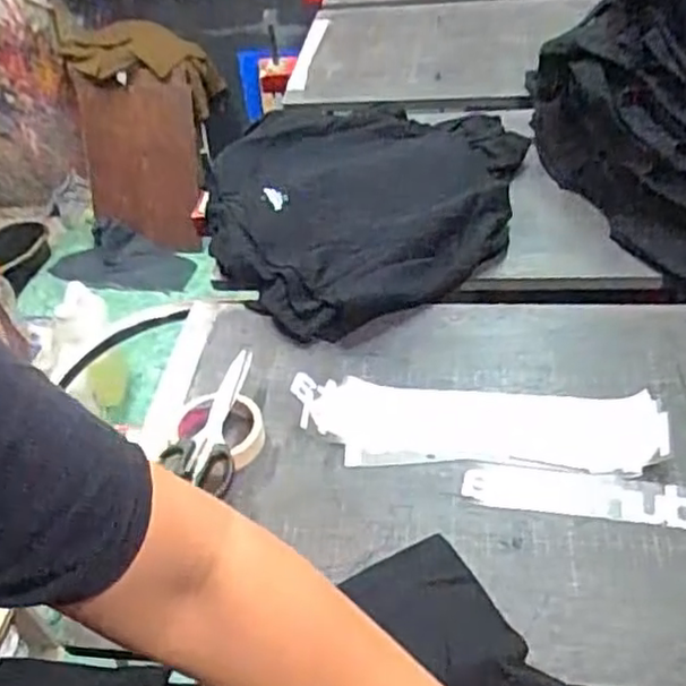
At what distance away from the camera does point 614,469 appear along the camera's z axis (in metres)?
0.687

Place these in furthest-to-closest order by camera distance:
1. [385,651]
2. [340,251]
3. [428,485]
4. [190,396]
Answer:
[340,251] → [190,396] → [428,485] → [385,651]

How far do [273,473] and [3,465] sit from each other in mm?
454

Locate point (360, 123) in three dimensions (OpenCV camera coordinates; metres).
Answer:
(0.028, -0.344, 1.235)

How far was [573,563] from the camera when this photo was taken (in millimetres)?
628

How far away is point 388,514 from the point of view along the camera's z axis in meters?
0.676

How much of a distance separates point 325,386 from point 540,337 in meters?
0.251

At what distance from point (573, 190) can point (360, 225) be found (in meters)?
0.304

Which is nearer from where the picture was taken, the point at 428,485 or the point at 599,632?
the point at 599,632

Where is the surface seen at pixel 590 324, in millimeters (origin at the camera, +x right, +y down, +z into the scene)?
(278, -20, 860)

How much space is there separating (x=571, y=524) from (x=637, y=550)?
0.057m

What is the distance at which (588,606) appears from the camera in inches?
23.38

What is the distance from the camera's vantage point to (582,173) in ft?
3.488

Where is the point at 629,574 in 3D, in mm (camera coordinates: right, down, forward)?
(236, 190, 613)

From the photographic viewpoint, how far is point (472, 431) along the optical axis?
74.0cm

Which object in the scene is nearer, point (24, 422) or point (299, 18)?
point (24, 422)

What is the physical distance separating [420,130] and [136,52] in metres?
1.806

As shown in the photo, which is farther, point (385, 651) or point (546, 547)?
point (546, 547)

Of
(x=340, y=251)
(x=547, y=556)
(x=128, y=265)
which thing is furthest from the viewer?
(x=128, y=265)

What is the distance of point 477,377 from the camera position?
32.54 inches

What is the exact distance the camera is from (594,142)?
104.2 cm

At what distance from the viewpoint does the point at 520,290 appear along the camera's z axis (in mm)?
925

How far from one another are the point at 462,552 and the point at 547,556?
71mm
